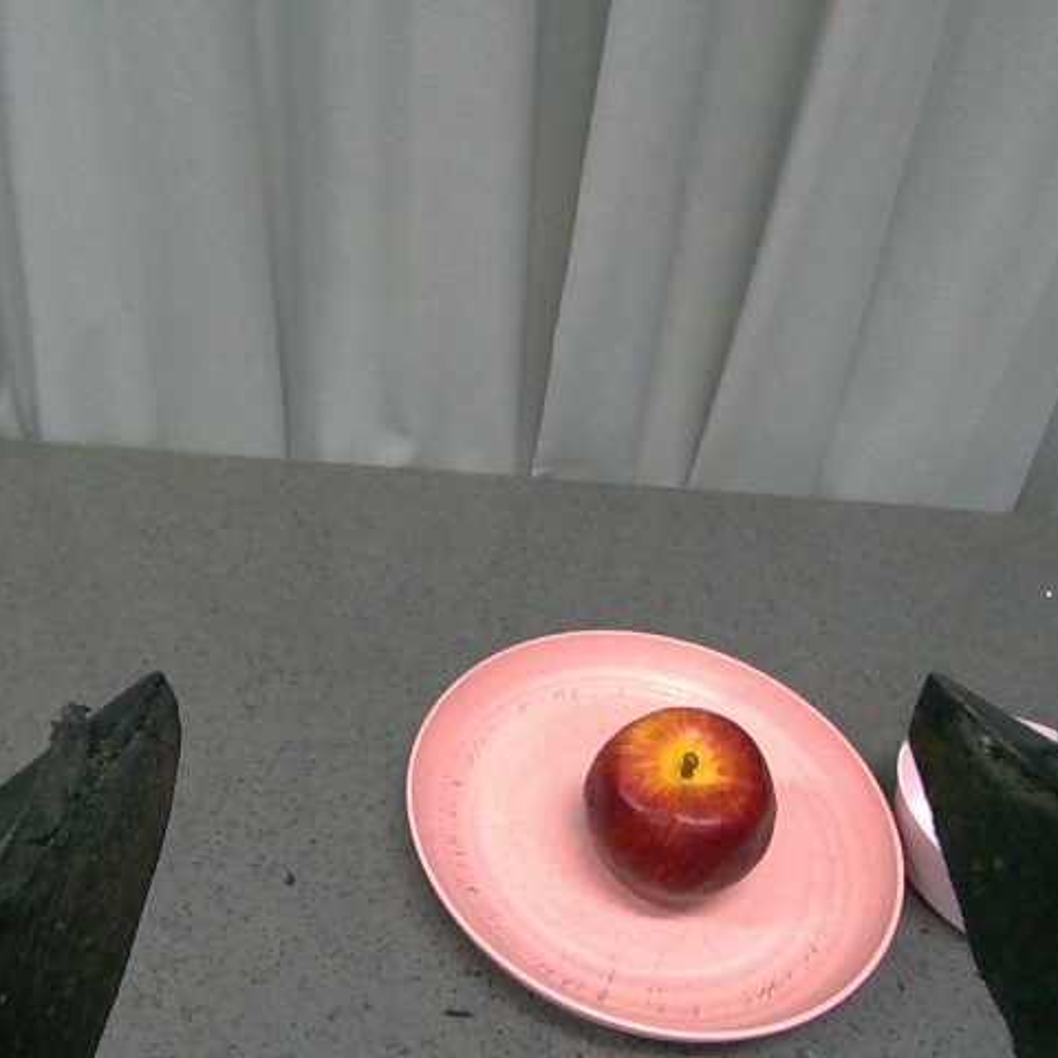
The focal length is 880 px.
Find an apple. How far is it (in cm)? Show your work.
Location: (679, 792)
Edge pixels: (637, 718), (723, 890)
Apparent span = sqrt((723 - 637)^2 + (890 - 718)^2) = 192 px
Actual span: about 7.6 cm
Depth = focal length * actual span / apparent span = 880 * 7.6 / 192 = 34.8 cm
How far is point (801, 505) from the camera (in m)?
0.710
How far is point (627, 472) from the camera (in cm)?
71.6
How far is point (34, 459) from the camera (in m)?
0.719
